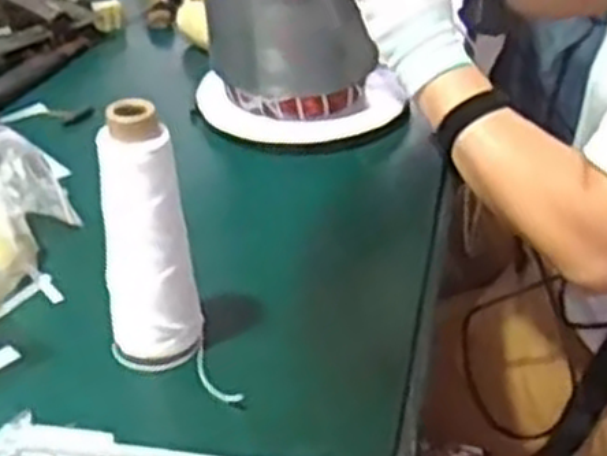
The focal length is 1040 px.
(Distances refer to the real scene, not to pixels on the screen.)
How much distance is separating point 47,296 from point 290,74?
326 millimetres

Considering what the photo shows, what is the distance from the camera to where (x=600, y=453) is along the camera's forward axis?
99.4cm

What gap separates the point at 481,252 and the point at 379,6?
40.2 cm

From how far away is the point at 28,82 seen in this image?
1056 millimetres

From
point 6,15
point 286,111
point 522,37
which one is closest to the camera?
point 286,111

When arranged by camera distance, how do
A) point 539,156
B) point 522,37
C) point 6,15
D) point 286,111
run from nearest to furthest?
1. point 539,156
2. point 286,111
3. point 6,15
4. point 522,37

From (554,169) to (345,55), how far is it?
0.865ft

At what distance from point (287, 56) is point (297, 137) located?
0.249 ft

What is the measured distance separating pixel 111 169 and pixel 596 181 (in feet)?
1.170

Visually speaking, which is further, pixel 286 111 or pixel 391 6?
pixel 286 111

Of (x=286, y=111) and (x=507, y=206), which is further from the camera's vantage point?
(x=286, y=111)

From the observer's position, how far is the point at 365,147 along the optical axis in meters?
0.943

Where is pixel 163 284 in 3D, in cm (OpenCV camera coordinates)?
(-9.0, 3.6, 68.1)

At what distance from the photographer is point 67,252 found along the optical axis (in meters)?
0.827

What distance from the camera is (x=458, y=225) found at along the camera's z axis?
1202 mm

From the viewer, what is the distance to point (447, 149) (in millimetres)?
859

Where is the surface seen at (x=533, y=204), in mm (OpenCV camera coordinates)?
(177, -18, 791)

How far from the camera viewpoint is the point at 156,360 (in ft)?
2.307

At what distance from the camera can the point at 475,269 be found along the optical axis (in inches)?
46.71

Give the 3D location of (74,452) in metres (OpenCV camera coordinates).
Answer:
(-0.136, 0.134, 0.631)

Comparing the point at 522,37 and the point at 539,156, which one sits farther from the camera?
the point at 522,37

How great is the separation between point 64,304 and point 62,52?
0.414 m

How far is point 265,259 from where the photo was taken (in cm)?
89.4
